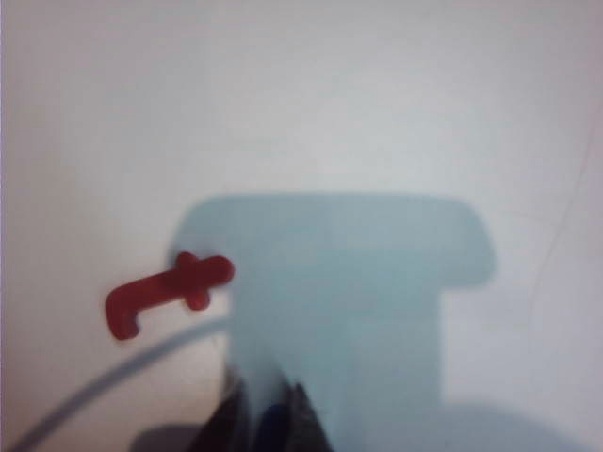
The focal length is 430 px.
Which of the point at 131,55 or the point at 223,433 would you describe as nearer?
the point at 223,433

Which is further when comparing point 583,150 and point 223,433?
point 583,150

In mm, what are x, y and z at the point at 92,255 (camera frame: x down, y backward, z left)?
(8, -110, 55)

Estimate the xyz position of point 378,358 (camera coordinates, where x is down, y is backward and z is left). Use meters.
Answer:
(0.033, -0.107, -0.018)

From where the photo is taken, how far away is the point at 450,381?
4.20 inches

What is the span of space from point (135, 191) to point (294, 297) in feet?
0.164

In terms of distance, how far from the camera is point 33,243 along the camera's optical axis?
0.361 feet

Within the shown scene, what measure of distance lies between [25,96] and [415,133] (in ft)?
0.350

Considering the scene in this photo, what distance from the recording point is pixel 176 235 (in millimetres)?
111

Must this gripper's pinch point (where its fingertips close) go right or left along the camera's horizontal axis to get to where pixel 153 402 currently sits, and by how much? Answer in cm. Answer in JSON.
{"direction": "left", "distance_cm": 2.8}

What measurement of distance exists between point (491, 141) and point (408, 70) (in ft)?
0.099

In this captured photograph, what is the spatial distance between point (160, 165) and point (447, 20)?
0.296 ft

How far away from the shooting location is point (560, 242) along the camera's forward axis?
0.113 meters

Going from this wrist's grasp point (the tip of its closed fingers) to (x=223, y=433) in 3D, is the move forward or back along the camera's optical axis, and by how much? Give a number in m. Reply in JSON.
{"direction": "back", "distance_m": 0.017}

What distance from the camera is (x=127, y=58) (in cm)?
11.9

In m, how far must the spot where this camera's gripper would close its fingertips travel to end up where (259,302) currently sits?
0.022

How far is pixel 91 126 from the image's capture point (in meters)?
0.116

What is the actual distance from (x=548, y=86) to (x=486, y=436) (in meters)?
0.095

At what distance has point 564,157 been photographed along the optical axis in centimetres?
11.7

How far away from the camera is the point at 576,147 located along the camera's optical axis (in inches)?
4.64

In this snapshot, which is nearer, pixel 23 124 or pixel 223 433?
pixel 223 433

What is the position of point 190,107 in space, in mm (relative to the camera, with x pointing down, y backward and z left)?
(-32, -117, 32)

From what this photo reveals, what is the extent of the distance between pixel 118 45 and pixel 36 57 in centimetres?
2.3

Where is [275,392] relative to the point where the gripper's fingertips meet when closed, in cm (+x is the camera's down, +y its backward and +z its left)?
(0.4, -1.0, -0.1)

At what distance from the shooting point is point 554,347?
4.28 inches
